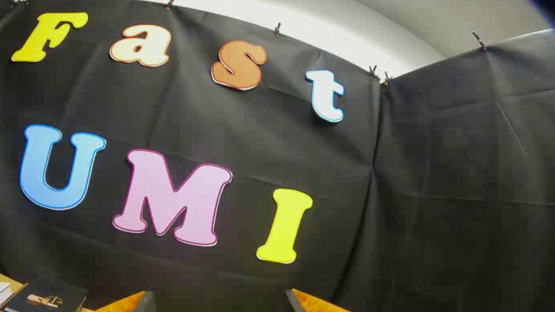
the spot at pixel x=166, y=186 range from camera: 31 inches
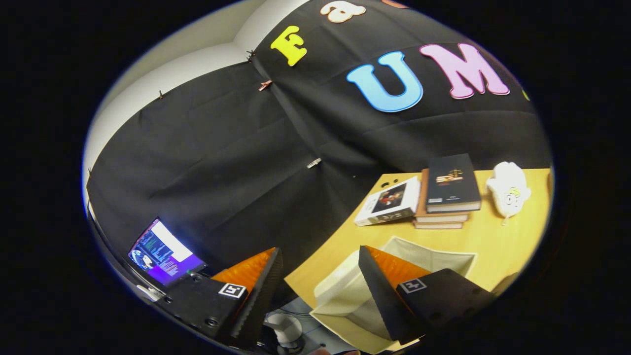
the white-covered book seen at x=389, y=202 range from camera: 20 inches
